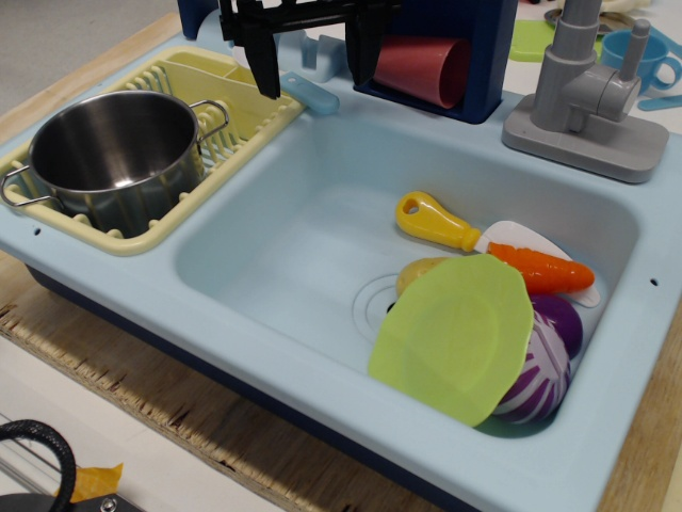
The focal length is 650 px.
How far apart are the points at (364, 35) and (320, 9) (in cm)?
2.9
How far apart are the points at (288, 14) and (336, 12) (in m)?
0.027
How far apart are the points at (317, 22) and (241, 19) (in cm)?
4.4
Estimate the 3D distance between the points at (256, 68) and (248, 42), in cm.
1.9
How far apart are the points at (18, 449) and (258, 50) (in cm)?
23.7
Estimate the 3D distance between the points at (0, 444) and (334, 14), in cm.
27.6
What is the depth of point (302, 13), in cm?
36.7
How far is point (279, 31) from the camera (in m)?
0.371
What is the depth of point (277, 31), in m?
0.371
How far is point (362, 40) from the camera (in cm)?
37.6
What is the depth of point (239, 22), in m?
0.356
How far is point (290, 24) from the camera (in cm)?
36.9
